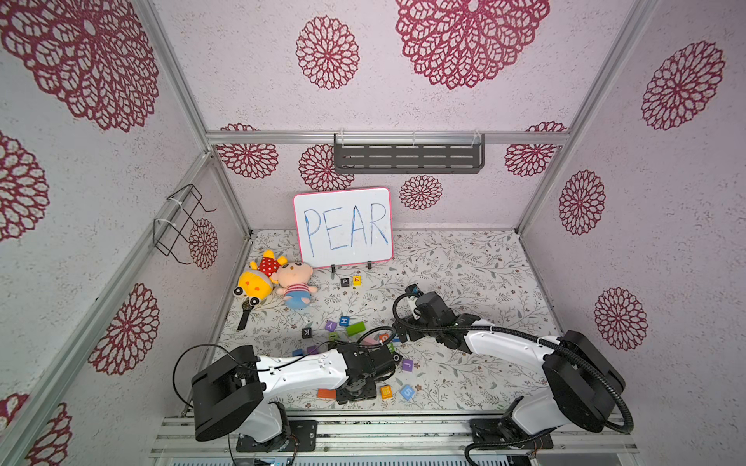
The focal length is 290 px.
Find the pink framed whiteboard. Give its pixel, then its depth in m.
(345, 226), 1.062 m
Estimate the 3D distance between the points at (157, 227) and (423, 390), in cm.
83.6
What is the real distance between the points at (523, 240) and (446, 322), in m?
0.801
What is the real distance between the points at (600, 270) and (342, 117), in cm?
91.5
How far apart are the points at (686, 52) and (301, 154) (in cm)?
100.6
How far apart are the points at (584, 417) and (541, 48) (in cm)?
88.3
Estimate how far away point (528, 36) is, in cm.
75.7
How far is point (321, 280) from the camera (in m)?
1.078
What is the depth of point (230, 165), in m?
1.041
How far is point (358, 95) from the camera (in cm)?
86.2
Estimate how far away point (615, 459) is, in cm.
73.1
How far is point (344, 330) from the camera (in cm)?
94.9
